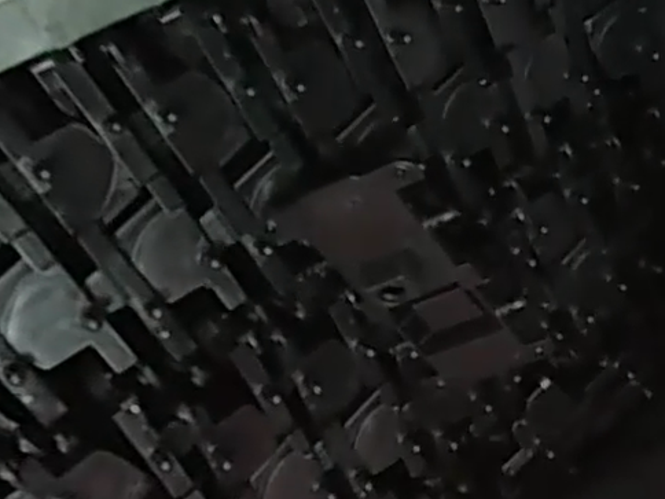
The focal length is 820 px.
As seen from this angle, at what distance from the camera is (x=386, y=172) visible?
0.331m

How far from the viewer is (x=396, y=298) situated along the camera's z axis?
36.1 cm

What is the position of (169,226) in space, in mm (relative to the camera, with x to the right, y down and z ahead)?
(-65, -11, 364)

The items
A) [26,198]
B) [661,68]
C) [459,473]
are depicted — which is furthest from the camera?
[459,473]

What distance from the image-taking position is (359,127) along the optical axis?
0.382m

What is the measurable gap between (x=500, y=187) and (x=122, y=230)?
188 mm

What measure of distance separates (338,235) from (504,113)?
0.123m

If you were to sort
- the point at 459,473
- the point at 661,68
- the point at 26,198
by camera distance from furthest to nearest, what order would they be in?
the point at 459,473 → the point at 661,68 → the point at 26,198

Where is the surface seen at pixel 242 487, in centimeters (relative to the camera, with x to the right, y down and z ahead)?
(-3.8, 11.0, 41.9)

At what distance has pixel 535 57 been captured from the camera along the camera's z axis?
0.411 m

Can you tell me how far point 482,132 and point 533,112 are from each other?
2.9 centimetres

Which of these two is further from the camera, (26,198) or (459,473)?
(459,473)

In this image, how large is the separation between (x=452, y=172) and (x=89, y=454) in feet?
0.648

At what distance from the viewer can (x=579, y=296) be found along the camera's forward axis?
47.9cm

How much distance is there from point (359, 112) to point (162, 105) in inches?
3.40

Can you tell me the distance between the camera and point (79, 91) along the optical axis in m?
0.335

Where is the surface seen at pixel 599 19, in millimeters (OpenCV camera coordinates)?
(139, -120, 401)

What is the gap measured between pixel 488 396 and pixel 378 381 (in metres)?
0.076

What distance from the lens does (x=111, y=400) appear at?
0.378m

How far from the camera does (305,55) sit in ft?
1.188

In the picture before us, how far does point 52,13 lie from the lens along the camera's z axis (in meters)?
0.254
